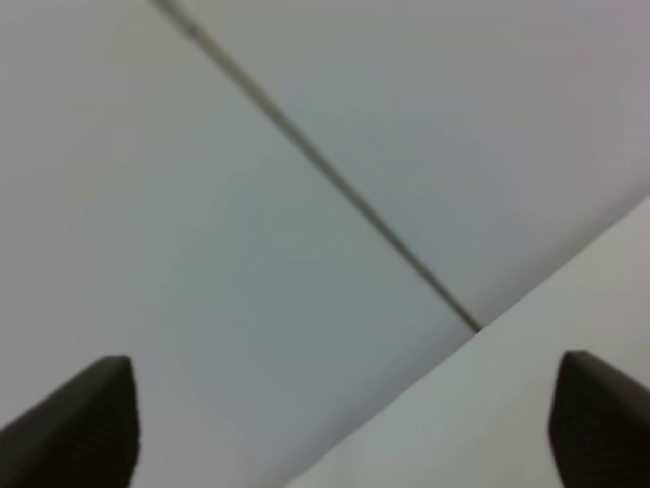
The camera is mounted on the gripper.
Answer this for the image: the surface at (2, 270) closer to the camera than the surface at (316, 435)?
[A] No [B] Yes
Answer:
[B]
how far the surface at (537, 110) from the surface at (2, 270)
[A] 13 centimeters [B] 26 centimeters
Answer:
[B]
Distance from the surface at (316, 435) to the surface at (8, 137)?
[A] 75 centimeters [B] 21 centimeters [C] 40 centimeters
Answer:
[B]
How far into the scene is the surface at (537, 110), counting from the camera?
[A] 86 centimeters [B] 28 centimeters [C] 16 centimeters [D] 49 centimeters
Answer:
[B]
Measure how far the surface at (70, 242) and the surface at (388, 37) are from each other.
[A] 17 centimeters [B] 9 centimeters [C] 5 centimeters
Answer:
[A]
